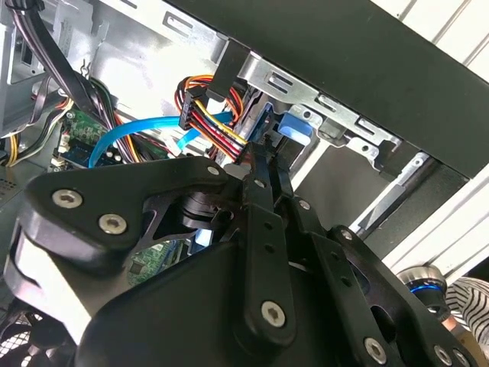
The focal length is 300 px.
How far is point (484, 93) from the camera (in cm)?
12.4
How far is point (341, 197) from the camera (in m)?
0.227
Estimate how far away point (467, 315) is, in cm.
68.6
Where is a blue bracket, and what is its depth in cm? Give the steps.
Location: (294, 130)
Opposite edges: (280, 121), (310, 136)
Apparent size = sqrt((310 - 280)^2 + (136 - 121)^2) = 34 px
True size ≈ 1.7 cm
Distance = focal length * true size / apparent size = 300 * 1.7 / 34 = 15.0 cm
